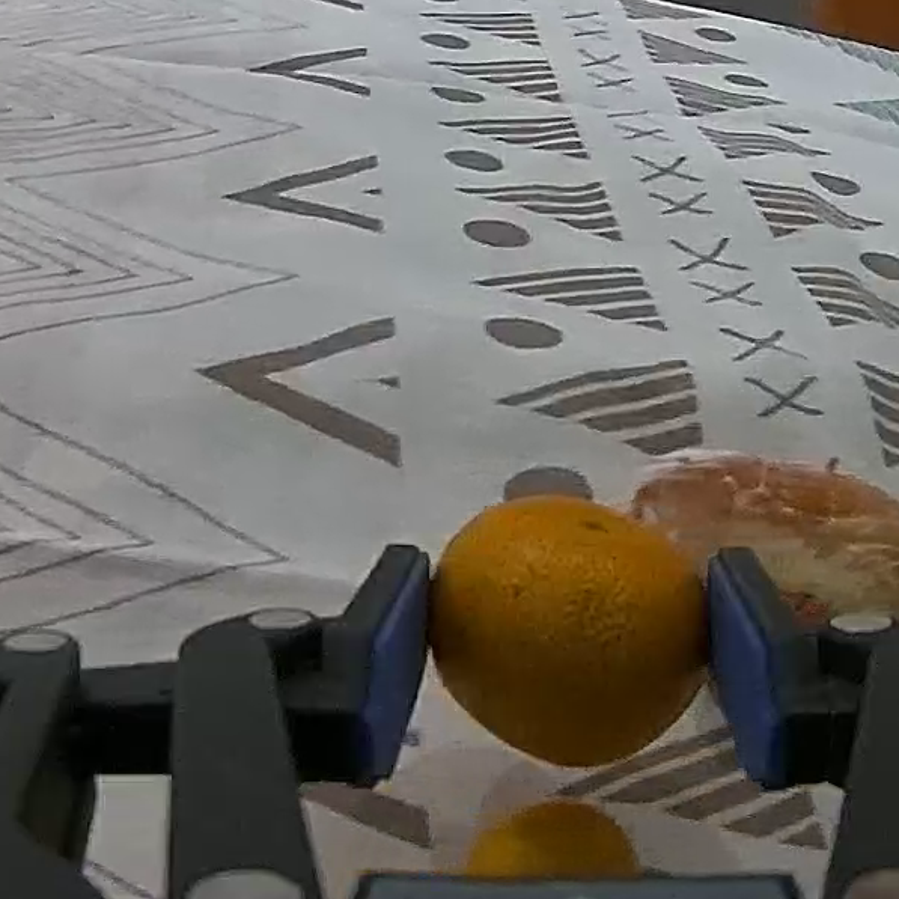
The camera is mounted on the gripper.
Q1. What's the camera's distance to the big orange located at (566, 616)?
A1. It's roughly 12.6 centimeters from the lens.

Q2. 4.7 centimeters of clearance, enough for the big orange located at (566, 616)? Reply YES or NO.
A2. YES

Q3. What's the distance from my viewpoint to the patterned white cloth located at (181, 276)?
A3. It's 26.1 centimeters away.

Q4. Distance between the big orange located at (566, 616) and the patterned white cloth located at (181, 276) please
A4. 17.1 centimeters or so.

